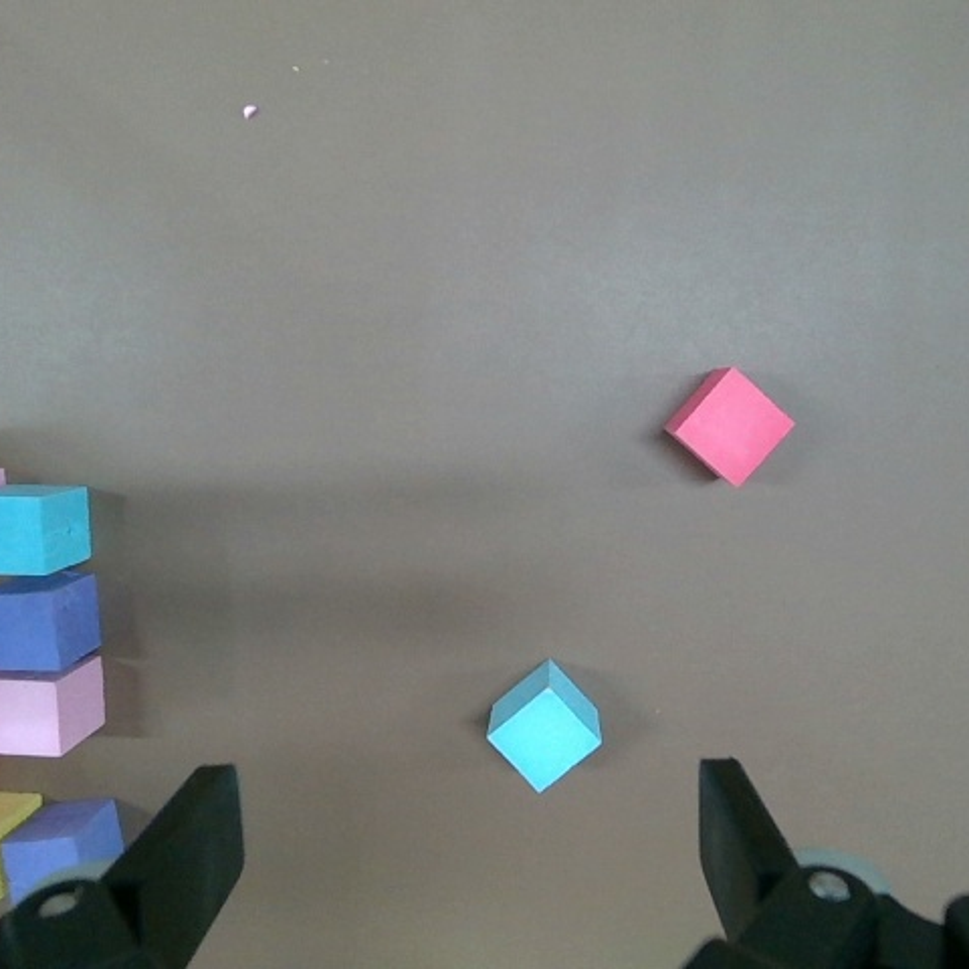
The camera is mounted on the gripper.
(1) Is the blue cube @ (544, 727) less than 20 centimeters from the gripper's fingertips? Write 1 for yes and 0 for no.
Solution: 0
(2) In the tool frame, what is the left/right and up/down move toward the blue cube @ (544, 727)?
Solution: 2.9 centimeters right, then 16.1 centimeters down
